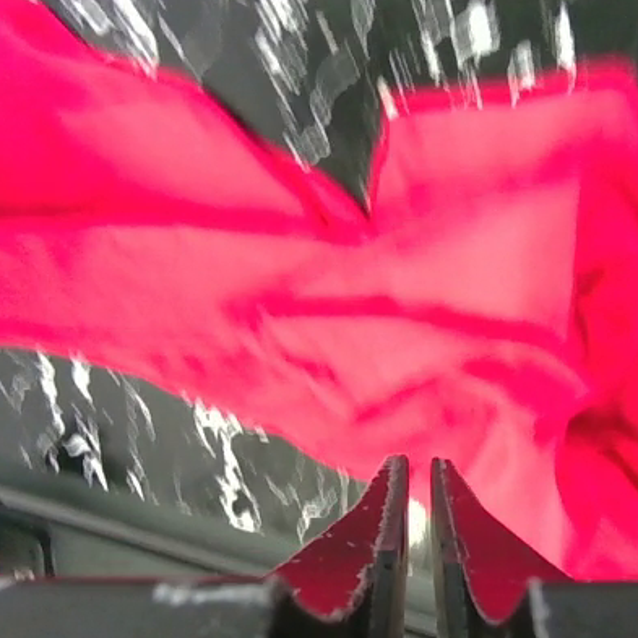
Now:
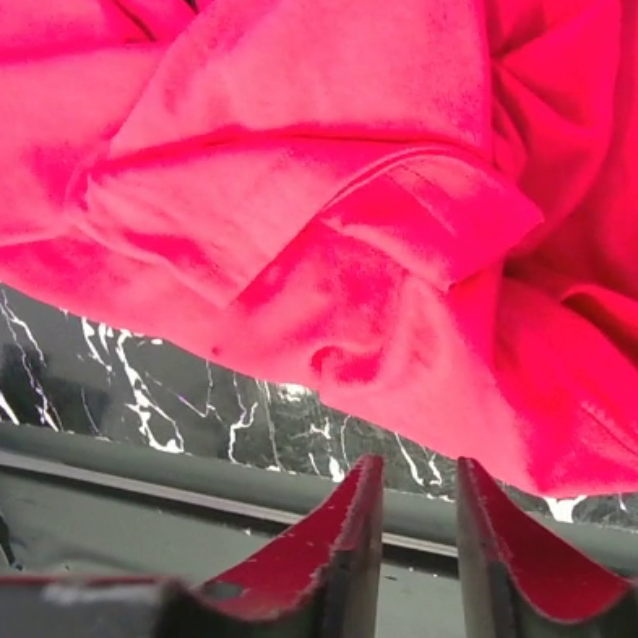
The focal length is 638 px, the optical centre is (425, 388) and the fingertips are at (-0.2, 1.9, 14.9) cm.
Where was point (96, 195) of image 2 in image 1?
[268, 324]
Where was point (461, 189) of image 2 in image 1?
[546, 367]
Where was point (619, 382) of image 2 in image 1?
[632, 505]
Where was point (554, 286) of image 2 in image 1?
[594, 437]
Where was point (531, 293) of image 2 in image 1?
[579, 439]
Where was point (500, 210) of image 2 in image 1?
[573, 384]
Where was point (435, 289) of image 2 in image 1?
[521, 428]
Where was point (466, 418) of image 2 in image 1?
[520, 519]
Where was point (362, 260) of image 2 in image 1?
[464, 402]
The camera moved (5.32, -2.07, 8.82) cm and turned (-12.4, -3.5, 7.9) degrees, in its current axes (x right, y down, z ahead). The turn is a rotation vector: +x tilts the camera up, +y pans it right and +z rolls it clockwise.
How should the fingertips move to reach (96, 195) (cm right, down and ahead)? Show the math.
Match in image 1: (268, 324)
Lens distortion: small
Without the rotation = (268, 324) rotated by (12.4, 3.5, -7.9) degrees = (286, 202)
Shift in x = 286 − 96 = 190 px
Pixels from centre = 286 − 425 = -139 px
Depth = (focal length × move right − pixels from centre × move ahead) / shift = (638 × 5.32 − (-139) × 8.82) / 190 = (3394.16 − (-1225.98)) / 190 = 4620.14 / 190 = 24.3 cm
Right of the camera ≈ -12.7 cm
Down from the camera ≈ -7.4 cm
From the fingertips = (right, down, depth) − fingertips = (-12.7, -7.4, 24.3) − (-0.2, 1.9, 14.9) = (-12.5, -9.3, 9.4) cm
Is that point where the fingertips would close? no
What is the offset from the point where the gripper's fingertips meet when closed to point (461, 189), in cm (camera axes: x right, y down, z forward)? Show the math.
Match in image 1: (546, 367)
Lens distortion: small
Without the rotation = (546, 367) rotated by (12.4, 3.5, -7.9) degrees = (578, 204)
Shift in x = 578 − 461 = 117 px
Pixels from centre = 578 − 425 = 153 px
Depth = (focal length × move right − pixels from centre × move ahead) / shift = (638 × 5.32 − 153 × 8.82) / 117 = (3394.16 − 1349.46) / 117 = 2044.7 / 117 = 17.5 cm
Right of the camera = (x − centre x) × depth / focal length = (461 − 425) × 17.5 / 638 = 1.0 cm
Down from the camera = (y − centre y) × depth / focal length = (189 − 388) × 17.5 / 638 = -5.5 cm
From the fingertips = (right, down, depth) − fingertips = (1.0, -5.5, 17.5) − (-0.2, 1.9, 14.9) = (1.2, -7.4, 2.6) cm
Is that point where the fingertips would close? no
